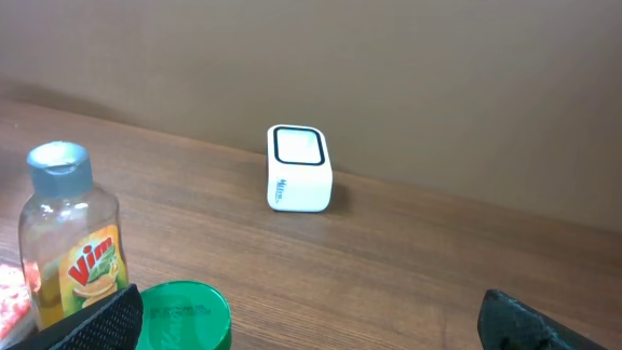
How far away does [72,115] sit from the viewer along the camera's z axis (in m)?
0.71

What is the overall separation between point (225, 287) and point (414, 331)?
18.6 cm

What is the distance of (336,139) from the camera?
620 mm

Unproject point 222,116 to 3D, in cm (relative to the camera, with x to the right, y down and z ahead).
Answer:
(-16.4, -11.0, 65.5)

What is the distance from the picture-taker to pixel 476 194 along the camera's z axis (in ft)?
1.97

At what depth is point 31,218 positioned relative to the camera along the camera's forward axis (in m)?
0.21

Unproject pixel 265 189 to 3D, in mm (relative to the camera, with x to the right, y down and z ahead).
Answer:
(-70, 22, 539)

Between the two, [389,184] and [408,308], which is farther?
[389,184]

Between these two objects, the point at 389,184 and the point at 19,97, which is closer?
the point at 389,184

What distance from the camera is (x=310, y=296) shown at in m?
0.35

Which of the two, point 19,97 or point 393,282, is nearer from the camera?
point 393,282

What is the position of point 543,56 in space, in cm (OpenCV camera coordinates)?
(33.1, -16.8, 49.4)

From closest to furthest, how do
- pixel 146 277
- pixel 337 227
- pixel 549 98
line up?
pixel 146 277, pixel 337 227, pixel 549 98

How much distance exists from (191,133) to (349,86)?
0.32 m

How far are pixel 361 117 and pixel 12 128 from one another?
0.61m

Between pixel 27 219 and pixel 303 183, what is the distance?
31.3 cm

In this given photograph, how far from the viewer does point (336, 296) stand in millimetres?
355

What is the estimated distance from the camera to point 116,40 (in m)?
0.64

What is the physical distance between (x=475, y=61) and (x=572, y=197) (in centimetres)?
27.8

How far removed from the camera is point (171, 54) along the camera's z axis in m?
0.63

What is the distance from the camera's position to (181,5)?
1.933ft

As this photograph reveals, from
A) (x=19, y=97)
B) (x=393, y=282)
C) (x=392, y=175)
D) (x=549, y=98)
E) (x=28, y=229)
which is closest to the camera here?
(x=28, y=229)

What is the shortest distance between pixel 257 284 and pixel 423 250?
221 mm
